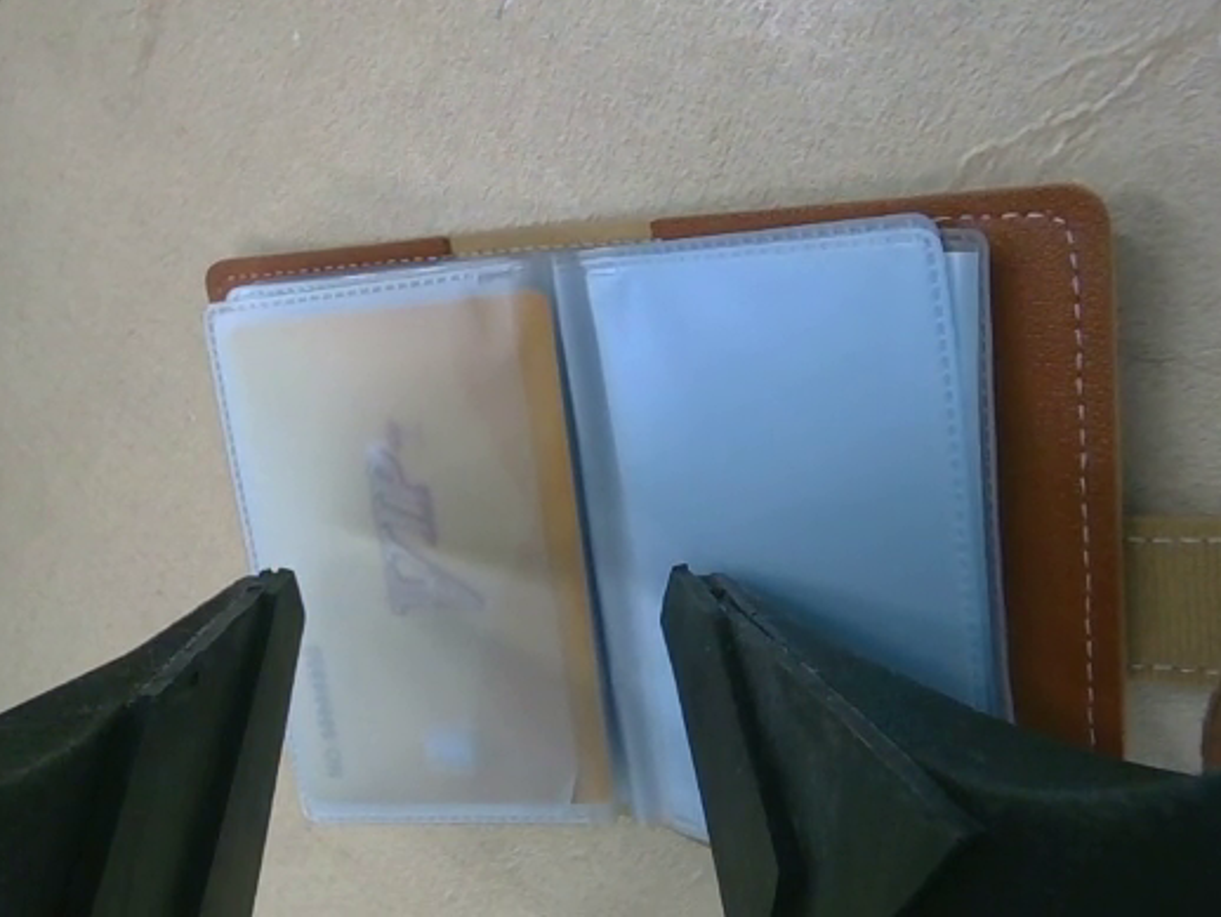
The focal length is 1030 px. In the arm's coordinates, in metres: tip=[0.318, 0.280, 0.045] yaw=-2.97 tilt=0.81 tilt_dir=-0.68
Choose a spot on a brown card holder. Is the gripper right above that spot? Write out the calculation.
Brown card holder: pixel (1066, 550)
Going straight down, the gripper lands at: (537, 517)
Error right in the image ~ 0.072 m
Error up in the image ~ 0.009 m, after correcting for the viewing angle (in raw pixels, the point is below the landing spot)
Image right, in the arm's axes = (cos(yaw), sin(yaw)) = (cos(-2.97), sin(-2.97)) = (-0.985, -0.171)
Image up, in the arm's axes = (-sin(yaw), cos(yaw)) = (0.171, -0.985)
Move = error right * image right + error up * image up = 0.072 * (-0.985, -0.171) + 0.009 * (0.171, -0.985) = (-0.069, -0.021) m
Goal = tip + move = (0.318, 0.280) + (-0.069, -0.021) = (0.249, 0.259) m
Length of the move = sqrt((-0.069)**2 + (-0.021)**2) = 0.072 m
Lined up (within 0.02 m)? 0.072 >= 0.02, so no
